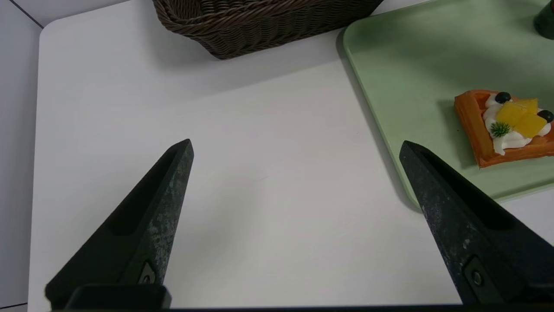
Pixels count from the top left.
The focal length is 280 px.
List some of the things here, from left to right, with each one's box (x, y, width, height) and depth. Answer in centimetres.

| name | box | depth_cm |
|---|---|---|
| brown wicker basket | [154, 0, 229, 59] | 29.7 |
| green tray | [343, 0, 211, 205] | 35.5 |
| waffle with fruit | [454, 90, 100, 78] | 27.0 |

